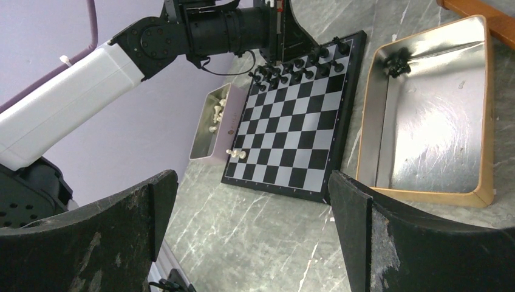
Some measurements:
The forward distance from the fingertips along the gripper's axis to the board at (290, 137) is 225 millimetres.
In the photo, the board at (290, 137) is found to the right of the gripper.
